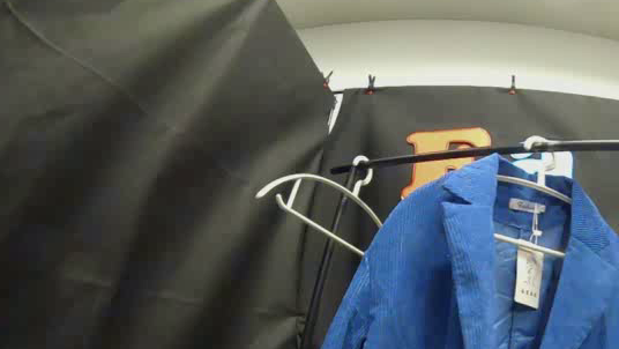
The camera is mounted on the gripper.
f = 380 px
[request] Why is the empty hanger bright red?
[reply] It isn't red; it's white.
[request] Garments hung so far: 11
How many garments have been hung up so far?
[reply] 11 garments
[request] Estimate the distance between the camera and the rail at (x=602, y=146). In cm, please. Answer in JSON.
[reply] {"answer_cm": 40.3}
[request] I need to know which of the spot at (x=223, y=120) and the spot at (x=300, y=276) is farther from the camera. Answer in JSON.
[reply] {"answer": "spot at (x=300, y=276)"}
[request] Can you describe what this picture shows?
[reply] A blue corduroy jacket with a tag hangs on a white hanger from a black rail, next to an empty white hanger, with dark sheets behind them.
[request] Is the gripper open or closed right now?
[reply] Can't tell; no gripper is visible.
